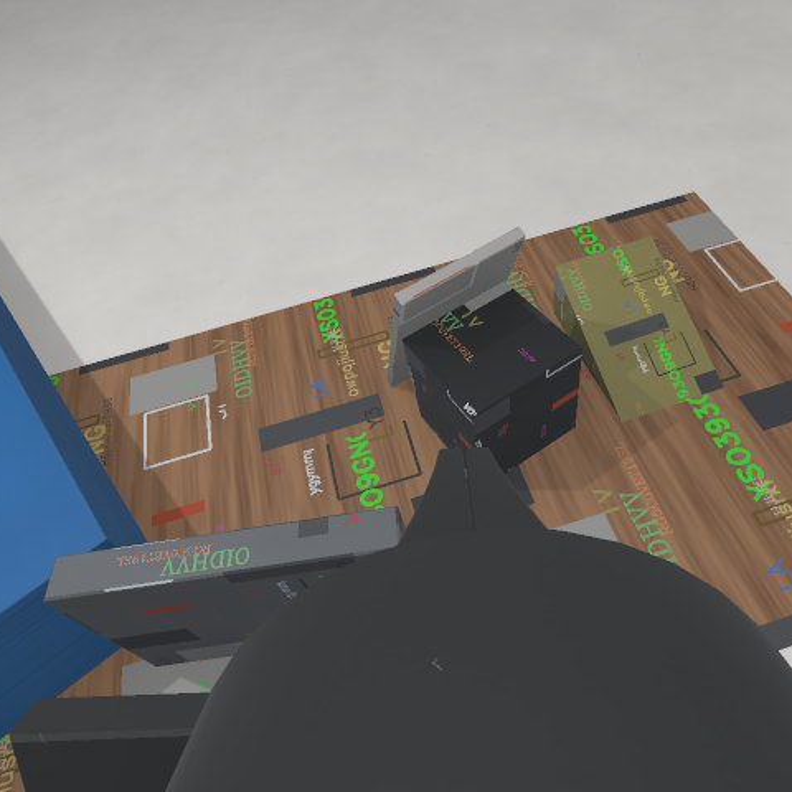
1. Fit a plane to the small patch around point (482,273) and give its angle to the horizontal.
67°
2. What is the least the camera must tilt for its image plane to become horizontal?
39°
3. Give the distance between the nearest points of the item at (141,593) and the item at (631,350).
12.3 cm
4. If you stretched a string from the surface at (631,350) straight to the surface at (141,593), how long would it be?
24.0 cm
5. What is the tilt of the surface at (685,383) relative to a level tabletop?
23°
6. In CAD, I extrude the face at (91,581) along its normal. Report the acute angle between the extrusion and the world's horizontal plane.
90°
